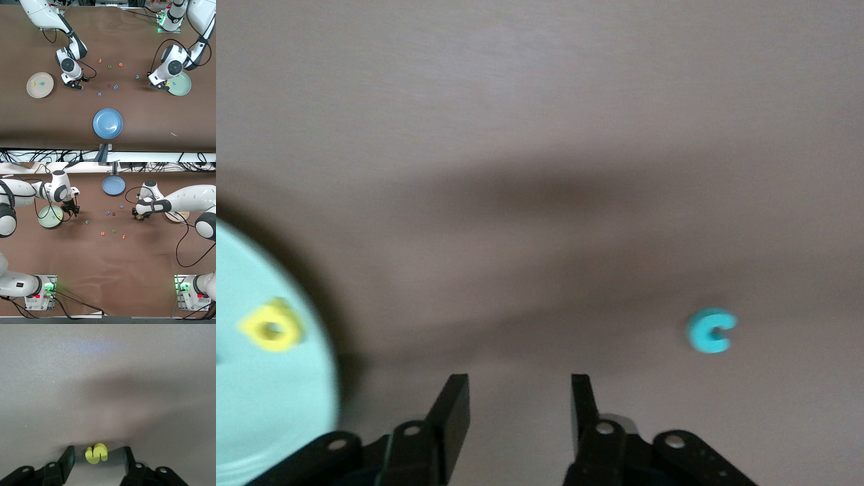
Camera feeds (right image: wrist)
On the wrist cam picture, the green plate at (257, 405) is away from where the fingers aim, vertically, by 1.2 in down.
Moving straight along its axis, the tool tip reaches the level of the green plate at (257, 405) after 2.0 in.
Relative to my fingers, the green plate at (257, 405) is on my left.
